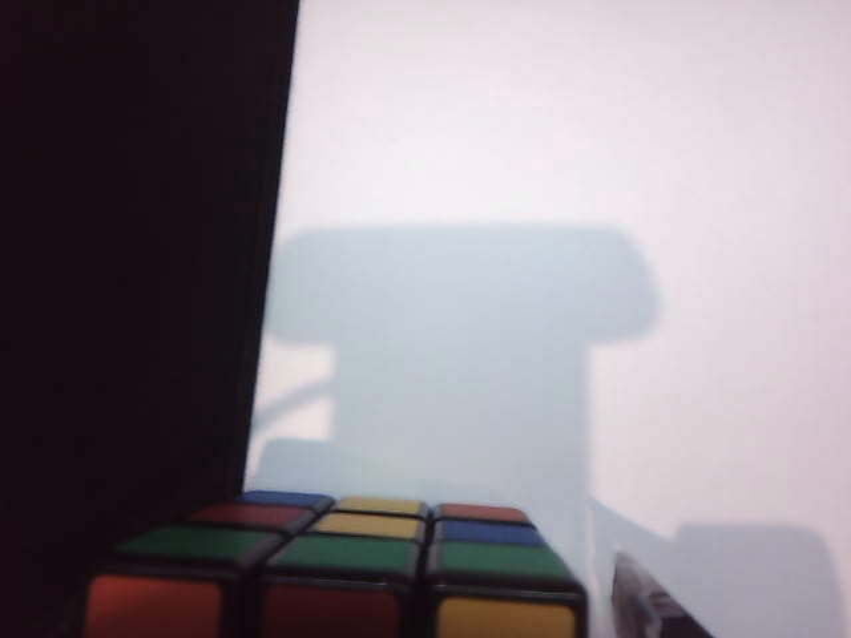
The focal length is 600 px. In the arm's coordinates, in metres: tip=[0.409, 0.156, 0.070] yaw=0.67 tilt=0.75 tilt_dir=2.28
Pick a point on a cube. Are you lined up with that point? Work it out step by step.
Cube: pixel (333, 585)
Spot straight below the gripper: (376, 552)
Error right in the picture ≈ -0.001 m
Error up in the picture ≈ 0.001 m
Picture right, in the arm's axes = (cos(yaw), sin(yaw)) = (cos(0.67), sin(0.67)) = (0.784, 0.621)
Picture up, in the arm's axes = (-sin(yaw), cos(yaw)) = (-0.621, 0.784)
Move = error right × picture right + error up × picture up = -0.001 × (0.784, 0.621) + 0.001 × (-0.621, 0.784) = (-0.001, 0.000) m
New position = tip + move = (0.409, 0.156) + (-0.001, 0.000) = (0.408, 0.156) m
Length of the move = √((-0.001)² + 0.000²) = 0.001 m
Lined up (within 0.02 m)? 0.001 < 0.02, so yes
